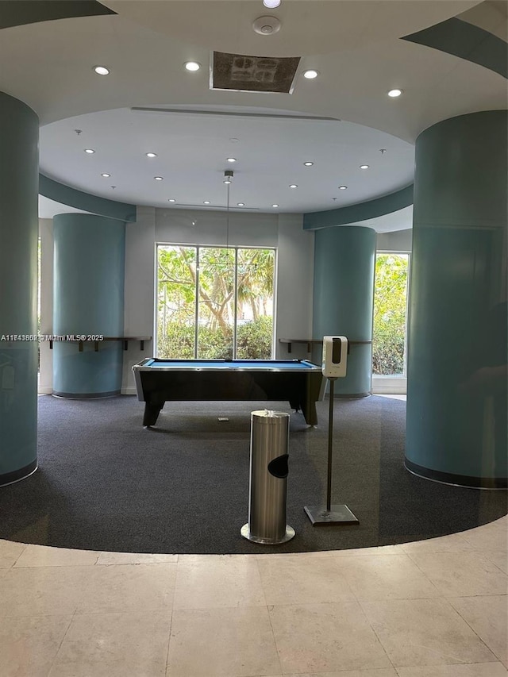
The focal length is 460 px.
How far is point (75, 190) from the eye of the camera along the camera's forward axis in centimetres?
721

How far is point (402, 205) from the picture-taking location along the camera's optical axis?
5.28 meters

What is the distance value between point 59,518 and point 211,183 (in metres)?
4.91

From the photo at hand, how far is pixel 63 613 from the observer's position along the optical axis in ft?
7.09

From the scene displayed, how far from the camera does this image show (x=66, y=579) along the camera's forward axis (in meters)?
2.45

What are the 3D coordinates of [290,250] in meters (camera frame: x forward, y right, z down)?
(4.68, 0.37, -0.89)

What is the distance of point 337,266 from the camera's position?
450 cm

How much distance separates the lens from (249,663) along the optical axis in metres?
1.87

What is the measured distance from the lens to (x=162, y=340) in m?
7.76

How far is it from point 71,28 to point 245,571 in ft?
11.2

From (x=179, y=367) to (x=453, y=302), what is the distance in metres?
3.07

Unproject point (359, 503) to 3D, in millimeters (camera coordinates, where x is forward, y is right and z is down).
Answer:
(3594, 819, 1285)

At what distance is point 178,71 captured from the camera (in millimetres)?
3355

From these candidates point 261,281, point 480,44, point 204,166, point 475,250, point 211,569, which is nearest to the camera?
point 211,569

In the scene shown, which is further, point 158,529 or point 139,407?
point 139,407

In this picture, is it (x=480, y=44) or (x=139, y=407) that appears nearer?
(x=480, y=44)

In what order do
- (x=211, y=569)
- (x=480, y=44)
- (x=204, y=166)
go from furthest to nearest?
(x=204, y=166) → (x=480, y=44) → (x=211, y=569)

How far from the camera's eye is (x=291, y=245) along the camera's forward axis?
4738mm

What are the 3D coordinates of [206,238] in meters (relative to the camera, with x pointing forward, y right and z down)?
(6.57, -0.67, -1.42)

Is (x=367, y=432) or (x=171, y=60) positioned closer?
(x=171, y=60)

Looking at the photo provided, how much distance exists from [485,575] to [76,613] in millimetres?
2173

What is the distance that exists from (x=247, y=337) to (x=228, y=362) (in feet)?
3.25

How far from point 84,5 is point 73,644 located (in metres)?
3.39
